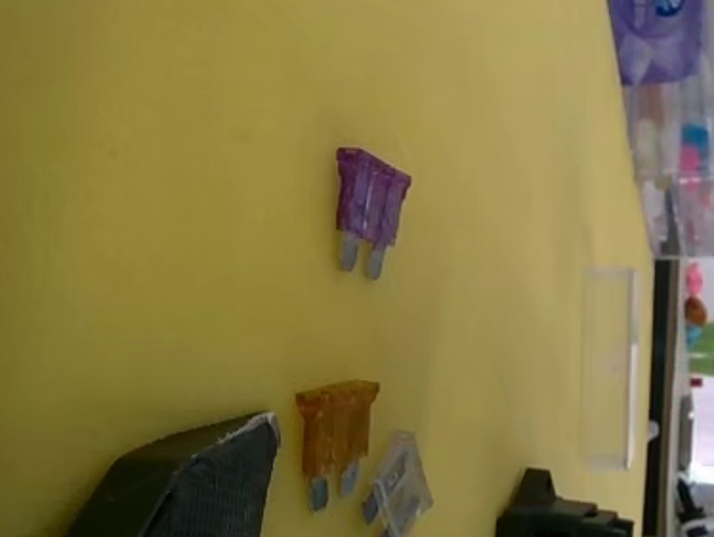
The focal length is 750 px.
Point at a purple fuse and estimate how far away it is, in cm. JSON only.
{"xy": [375, 186], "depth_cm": 12.5}
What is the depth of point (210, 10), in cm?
9.2
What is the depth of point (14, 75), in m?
0.067
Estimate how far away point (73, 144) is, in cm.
7.4
